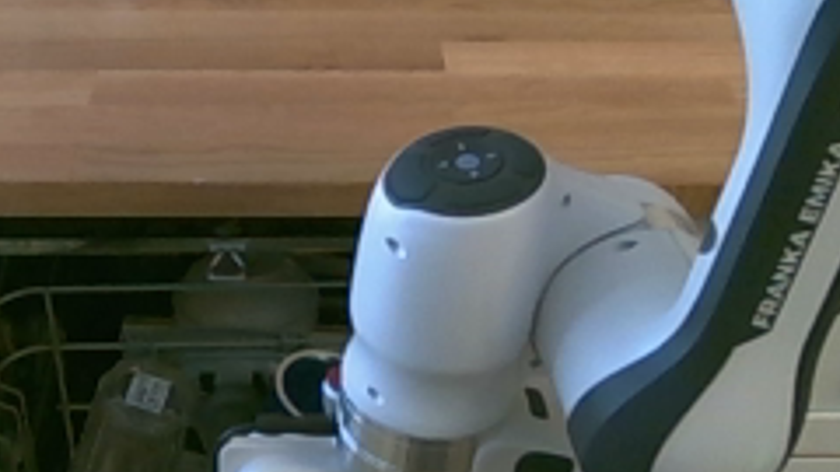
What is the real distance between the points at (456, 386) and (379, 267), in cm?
6.9
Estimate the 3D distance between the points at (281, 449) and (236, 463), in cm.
2.5
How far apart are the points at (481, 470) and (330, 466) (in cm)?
7.8
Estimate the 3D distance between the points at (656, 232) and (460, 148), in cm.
9.7
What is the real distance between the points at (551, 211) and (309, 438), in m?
0.184
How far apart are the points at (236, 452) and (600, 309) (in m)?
0.211
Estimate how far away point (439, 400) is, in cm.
64.7
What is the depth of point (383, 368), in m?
0.649
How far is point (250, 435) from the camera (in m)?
0.705
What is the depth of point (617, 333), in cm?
57.9
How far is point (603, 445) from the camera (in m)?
0.550
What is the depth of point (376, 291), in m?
0.626
